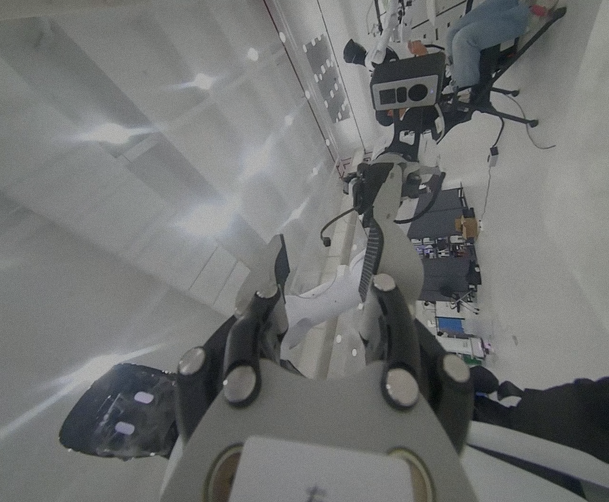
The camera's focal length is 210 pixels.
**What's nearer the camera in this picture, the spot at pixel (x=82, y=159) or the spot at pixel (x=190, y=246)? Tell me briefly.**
Should be the spot at pixel (x=82, y=159).

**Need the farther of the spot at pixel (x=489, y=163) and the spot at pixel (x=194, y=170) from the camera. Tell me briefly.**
Looks like the spot at pixel (x=194, y=170).

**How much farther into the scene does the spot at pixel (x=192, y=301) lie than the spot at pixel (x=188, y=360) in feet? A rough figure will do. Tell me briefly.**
13 ft more distance.

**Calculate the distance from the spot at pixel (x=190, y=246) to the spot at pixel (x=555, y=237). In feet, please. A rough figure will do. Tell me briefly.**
approx 14 ft

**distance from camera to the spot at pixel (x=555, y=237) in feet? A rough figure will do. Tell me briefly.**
The spot at pixel (x=555, y=237) sits about 1 ft away.

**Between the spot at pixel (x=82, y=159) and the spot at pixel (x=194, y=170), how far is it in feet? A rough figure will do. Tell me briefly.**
4 ft or so.

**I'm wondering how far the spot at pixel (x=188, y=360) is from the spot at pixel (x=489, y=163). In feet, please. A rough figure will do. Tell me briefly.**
approx 12 ft

